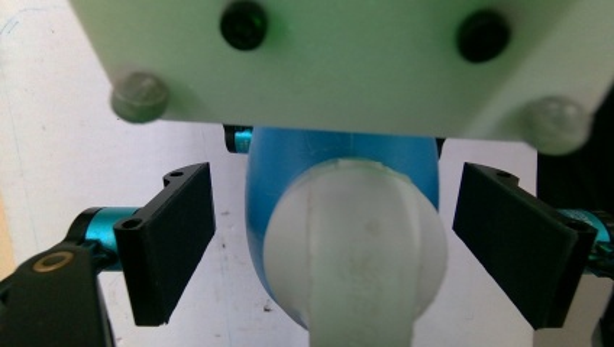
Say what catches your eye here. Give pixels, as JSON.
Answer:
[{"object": "white cap", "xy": [355, 253]}]

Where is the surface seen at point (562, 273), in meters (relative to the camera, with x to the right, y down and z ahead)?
(0.068, 0.027, 0.082)

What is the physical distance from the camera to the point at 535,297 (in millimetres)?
91

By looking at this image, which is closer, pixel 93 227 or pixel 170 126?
pixel 93 227

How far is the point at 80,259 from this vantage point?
0.078m

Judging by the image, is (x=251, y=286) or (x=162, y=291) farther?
(x=251, y=286)

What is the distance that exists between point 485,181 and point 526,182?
21.6cm

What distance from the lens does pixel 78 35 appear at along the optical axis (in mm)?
282

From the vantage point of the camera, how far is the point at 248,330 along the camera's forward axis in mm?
309

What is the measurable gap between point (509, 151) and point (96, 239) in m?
0.312

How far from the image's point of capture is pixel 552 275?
0.084 metres

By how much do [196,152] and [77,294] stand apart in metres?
0.233

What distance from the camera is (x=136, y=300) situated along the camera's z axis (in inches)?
3.54

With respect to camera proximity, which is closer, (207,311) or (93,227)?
(93,227)

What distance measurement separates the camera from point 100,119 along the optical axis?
28.9cm

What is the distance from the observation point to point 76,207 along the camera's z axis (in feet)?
0.983

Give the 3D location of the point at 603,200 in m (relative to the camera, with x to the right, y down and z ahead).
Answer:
(0.360, 0.034, 0.377)

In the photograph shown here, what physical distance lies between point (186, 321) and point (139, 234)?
0.893 feet
